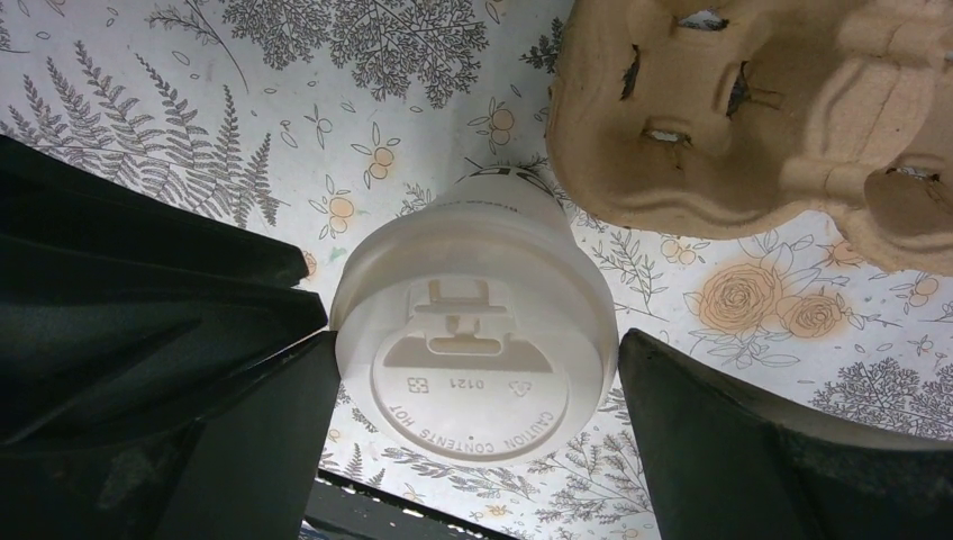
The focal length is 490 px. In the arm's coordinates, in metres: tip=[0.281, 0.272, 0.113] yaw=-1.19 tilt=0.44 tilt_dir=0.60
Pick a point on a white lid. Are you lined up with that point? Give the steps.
White lid: at (478, 359)
Spot straight below the gripper: (478, 335)
Gap right in the picture: about 0.002 m
Gap up in the picture: about 0.002 m
Picture right, in the arm's axes = (cos(yaw), sin(yaw)) = (cos(-1.19), sin(-1.19)) = (0.372, -0.928)
Picture up, in the arm's axes = (-sin(yaw), cos(yaw)) = (0.928, 0.372)
Move = gap right * picture right + gap up * picture up = 0.002 * (0.372, -0.928) + 0.002 * (0.928, 0.372) = (0.003, -0.001) m
New position = tip + move = (0.281, 0.272) + (0.003, -0.001) = (0.284, 0.271) m
Distance to move = sqrt(0.003^2 + (-0.001)^2) = 0.003 m
Lined up (within 0.02 m)? 0.003 < 0.02, so yes
